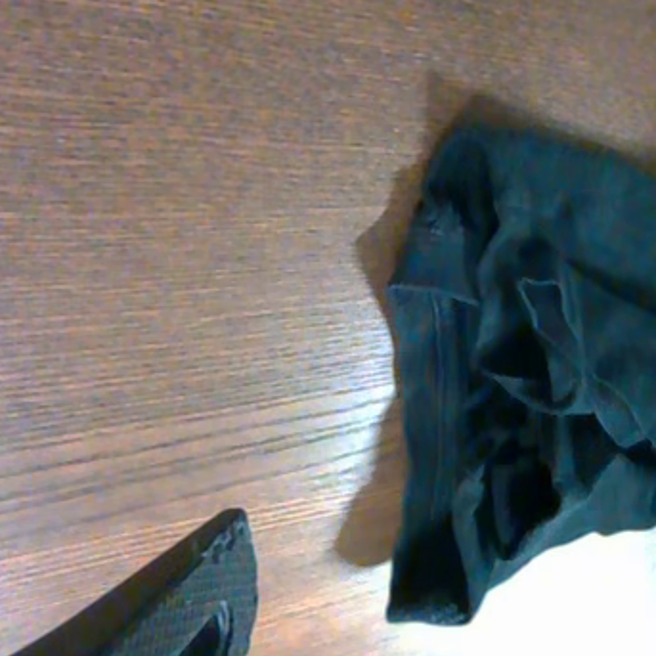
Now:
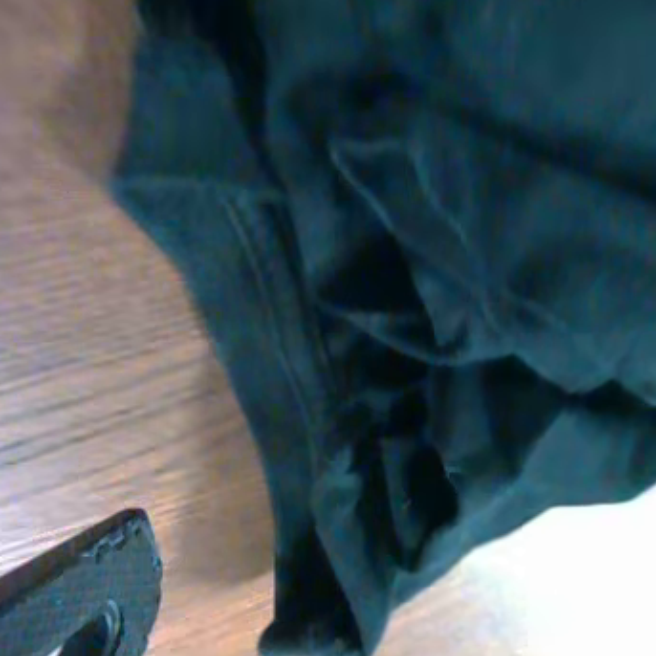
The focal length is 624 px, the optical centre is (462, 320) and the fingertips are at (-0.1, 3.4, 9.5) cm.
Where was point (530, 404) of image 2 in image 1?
[596, 449]
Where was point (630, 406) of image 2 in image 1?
[654, 461]
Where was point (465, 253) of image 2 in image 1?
[577, 347]
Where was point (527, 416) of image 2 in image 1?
[594, 457]
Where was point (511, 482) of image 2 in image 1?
[584, 498]
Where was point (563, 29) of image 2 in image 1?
[634, 221]
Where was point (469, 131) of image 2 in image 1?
[579, 274]
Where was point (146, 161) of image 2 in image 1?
[408, 275]
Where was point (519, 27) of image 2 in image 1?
[611, 220]
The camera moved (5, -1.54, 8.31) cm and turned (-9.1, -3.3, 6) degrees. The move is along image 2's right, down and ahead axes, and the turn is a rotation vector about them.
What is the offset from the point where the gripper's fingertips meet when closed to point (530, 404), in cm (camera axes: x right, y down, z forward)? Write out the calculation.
Same point in image 1: (596, 449)
Lens distortion: small
With the camera's turn undone = (596, 449) rotated by (9.1, 3.3, -6) degrees = (639, 333)
Disparity in x = 639 − 530 = 109 px
Pixels from centre = 639 − 462 = 177 px
Depth = (focal length × move right − pixels from centre × move ahead) ÷ disparity = (624 × 5 − 177 × 8.31) ÷ 109 = (3120 − 1470.87) ÷ 109 = 1649.13 ÷ 109 = 15.1 cm
Right of the camera = (x − centre x) × depth ÷ focal length = (530 − 462) × 15.1 ÷ 624 = 1.6 cm
Down from the camera = (y − centre y) × depth ÷ focal length = (404 − 320) × 15.1 ÷ 624 = 2.0 cm
From the fingertips = (right, down, depth) − fingertips = (1.6, 2.0, 15.1) − (-0.1, 3.4, 9.5) = (1.7, -1.4, 5.6) cm
Would the fingertips close on that exact spot? no
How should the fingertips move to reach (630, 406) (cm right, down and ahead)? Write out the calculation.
Same point in image 1: (654, 461)
Lens distortion: small
With the camera's turn undone = (654, 461) rotated by (9.1, 3.3, -6) degrees = (698, 339)
Disparity in x = 698 − 630 = 68 px
Pixels from centre = 698 − 462 = 236 px
Depth = (focal length × move right − pixels from centre × move ahead) ÷ disparity = (624 × 5 − 236 × 8.31) ÷ 68 = (3120 − 1961.16) ÷ 68 = 1158.84 ÷ 68 = 17.0 cm
Right of the camera = (x − centre x) × depth ÷ focal length = (630 − 462) × 17.0 ÷ 624 = 4.6 cm
Down from the camera = (y − centre y) × depth ÷ focal length = (406 − 320) × 17.0 ÷ 624 = 2.3 cm
From the fingertips = (right, down, depth) − fingertips = (4.6, 2.3, 17.0) − (-0.1, 3.4, 9.5) = (4.7, -1.1, 7.5) cm
Would the fingertips close on that exact spot? no
